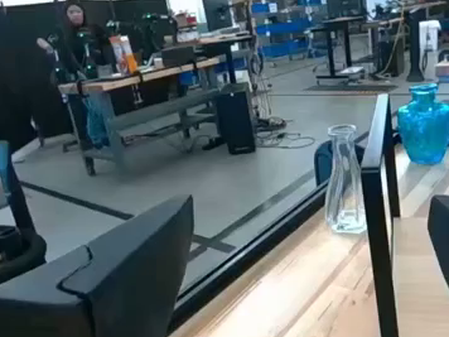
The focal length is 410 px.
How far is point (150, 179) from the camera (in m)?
3.470
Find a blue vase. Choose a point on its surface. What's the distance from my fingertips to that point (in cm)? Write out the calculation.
Where the fingertips would meet: at (318, 213), depth ≈ 11.0 cm
Blue vase: at (424, 115), depth ≈ 65.5 cm
Forward = object depth − fingertip depth = 65.5 − 11.0 = 54.5 cm
Right of the fingertips ≈ 22.1 cm
Down from the fingertips ≈ -6.2 cm
Straight-line distance = √(forward² + right² + down²) = √(54.5² + 22.1² + (-6.2)²) = 59.1 cm
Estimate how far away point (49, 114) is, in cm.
353.4
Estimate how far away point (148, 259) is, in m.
0.077
